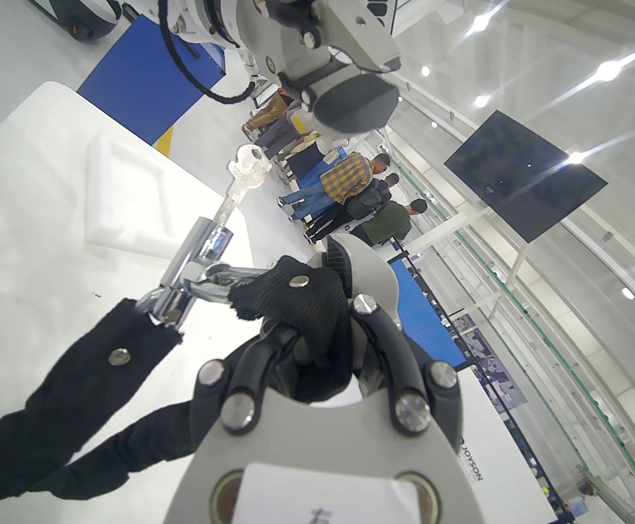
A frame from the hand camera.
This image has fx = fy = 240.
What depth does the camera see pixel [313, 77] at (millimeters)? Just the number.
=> 156
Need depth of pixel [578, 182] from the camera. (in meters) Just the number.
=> 2.176
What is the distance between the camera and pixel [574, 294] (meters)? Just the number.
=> 3.427
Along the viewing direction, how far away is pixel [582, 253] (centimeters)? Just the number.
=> 320.3
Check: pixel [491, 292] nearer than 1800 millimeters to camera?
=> No.
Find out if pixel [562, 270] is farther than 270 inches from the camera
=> No.
